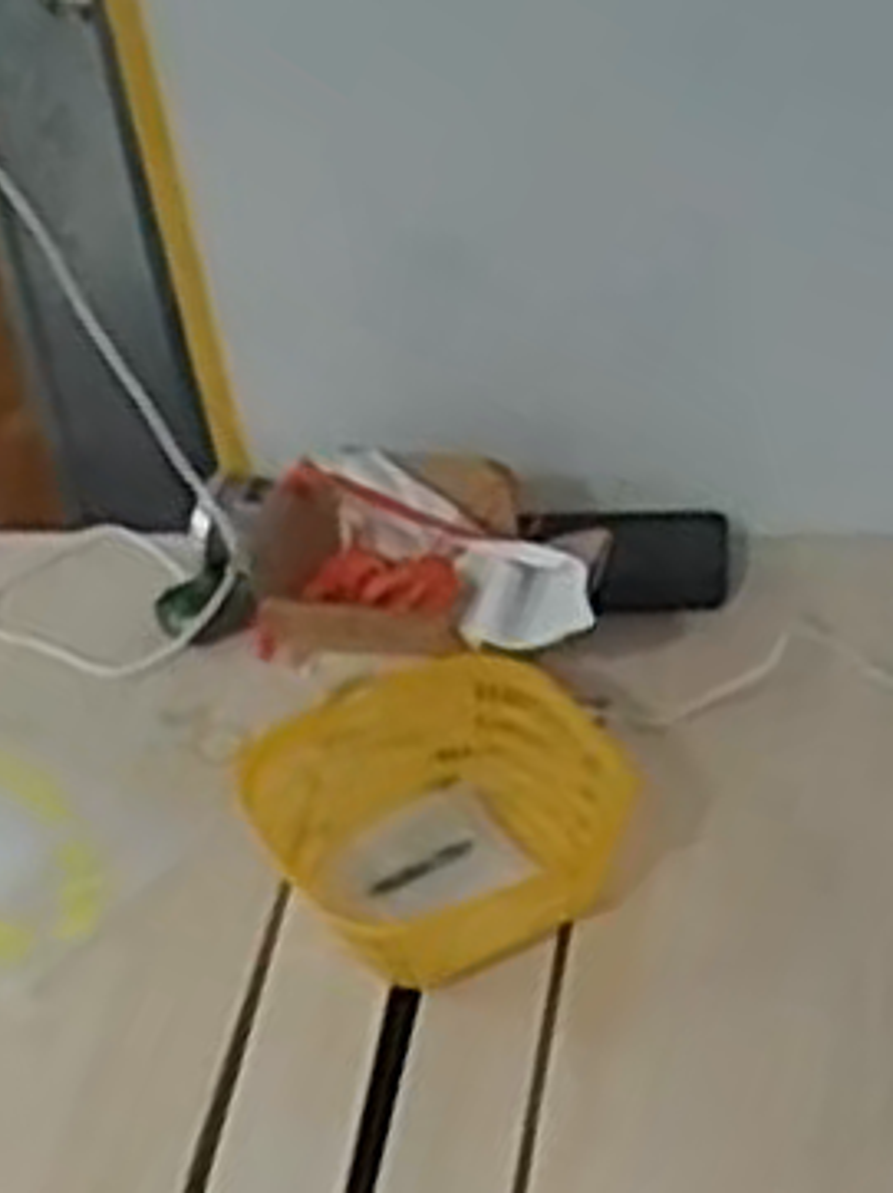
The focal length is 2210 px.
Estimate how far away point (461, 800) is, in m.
1.063
